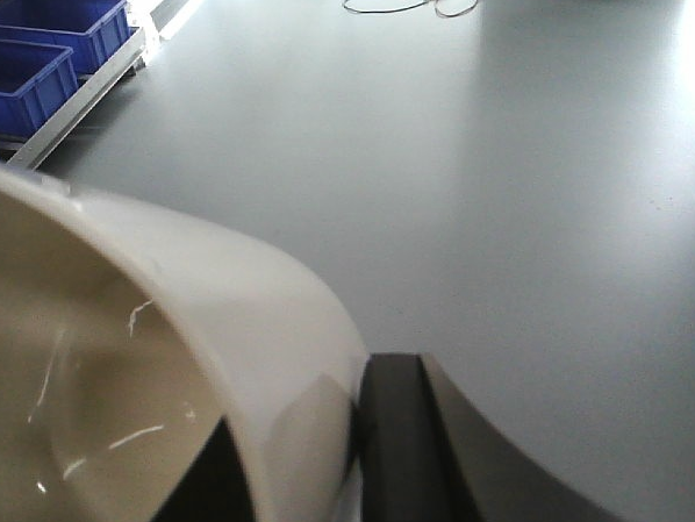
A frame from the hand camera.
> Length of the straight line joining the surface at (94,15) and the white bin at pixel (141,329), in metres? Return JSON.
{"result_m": 2.52}
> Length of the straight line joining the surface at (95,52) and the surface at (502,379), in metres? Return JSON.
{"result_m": 1.86}
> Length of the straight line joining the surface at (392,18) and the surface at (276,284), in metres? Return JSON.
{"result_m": 2.74}
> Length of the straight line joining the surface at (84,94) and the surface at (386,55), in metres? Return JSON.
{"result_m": 1.19}
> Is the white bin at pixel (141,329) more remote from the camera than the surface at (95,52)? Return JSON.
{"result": false}
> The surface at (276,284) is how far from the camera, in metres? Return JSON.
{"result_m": 0.12}
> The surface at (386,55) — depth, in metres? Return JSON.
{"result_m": 2.36}
